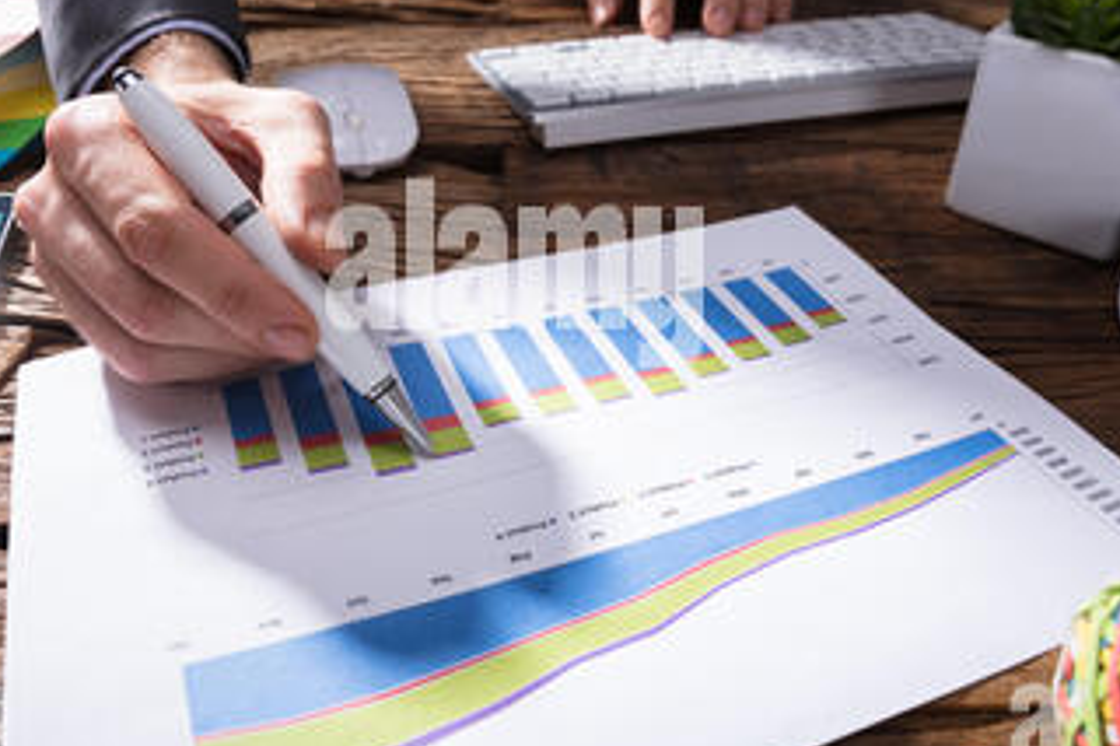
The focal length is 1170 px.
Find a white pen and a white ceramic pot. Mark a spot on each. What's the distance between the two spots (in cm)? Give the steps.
White pen: at (267, 246), depth ≈ 31.3 cm
White ceramic pot: at (1069, 141), depth ≈ 37.5 cm
Gap in the image plane ≈ 24.6 cm
Depth gap = 37.5 − 31.3 = 6.2 cm
Total distance = √(gap in the image plane² + depth gap²) = √(24.6² + 6.2²) = 25.4 cm
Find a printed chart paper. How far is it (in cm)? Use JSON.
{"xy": [551, 537], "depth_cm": 28.3}
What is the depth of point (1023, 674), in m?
0.258
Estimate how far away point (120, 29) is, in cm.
43.5
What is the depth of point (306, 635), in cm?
26.1
